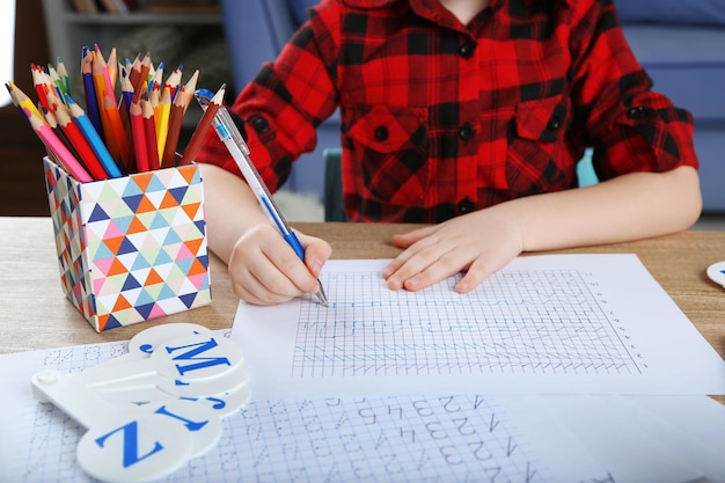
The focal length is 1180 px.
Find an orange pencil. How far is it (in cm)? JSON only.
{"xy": [174, 129], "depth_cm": 74.1}
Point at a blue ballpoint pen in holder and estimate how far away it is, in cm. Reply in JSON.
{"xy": [253, 175], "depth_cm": 76.9}
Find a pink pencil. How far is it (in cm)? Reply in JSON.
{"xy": [58, 148], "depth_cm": 70.9}
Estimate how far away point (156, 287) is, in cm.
75.9
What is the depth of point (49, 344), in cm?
73.3
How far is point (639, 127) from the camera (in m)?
0.994
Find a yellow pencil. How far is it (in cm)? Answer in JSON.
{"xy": [163, 119], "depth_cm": 73.6}
